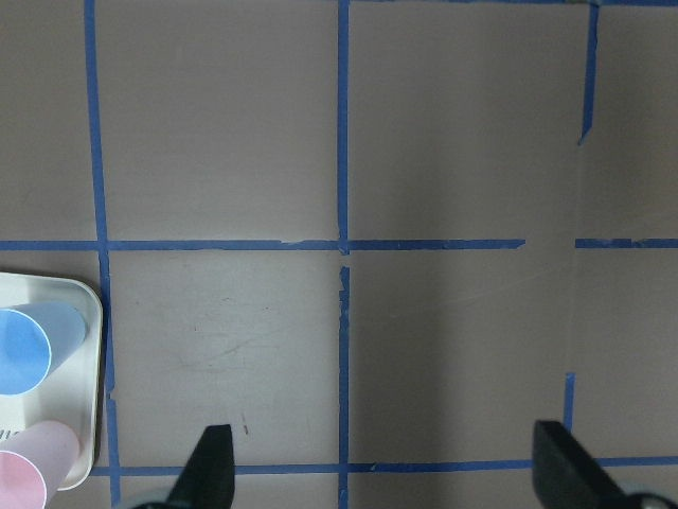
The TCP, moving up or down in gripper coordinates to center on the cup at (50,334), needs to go 3.8 centimeters down.
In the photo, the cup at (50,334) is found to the left of the gripper.
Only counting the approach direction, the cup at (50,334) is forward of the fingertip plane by 26.0 centimeters.
